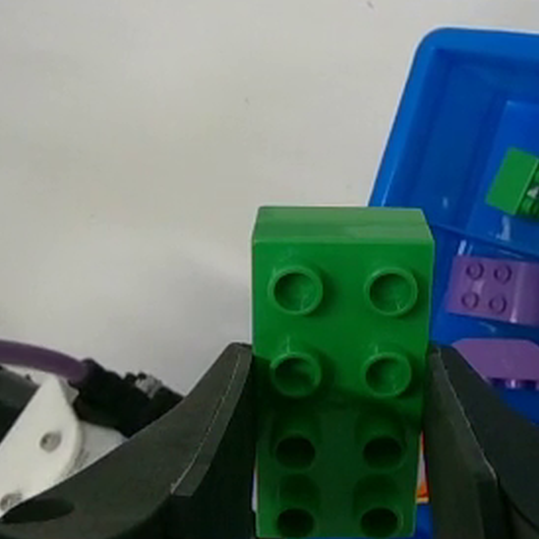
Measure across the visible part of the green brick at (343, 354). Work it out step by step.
Actual size ≈ 6.2 cm
Edge pixels: (343, 209), (343, 536)
Apparent size = 536 - 209 = 327 px
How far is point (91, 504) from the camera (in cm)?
7.4
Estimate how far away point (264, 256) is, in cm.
13.2
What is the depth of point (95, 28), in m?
0.71
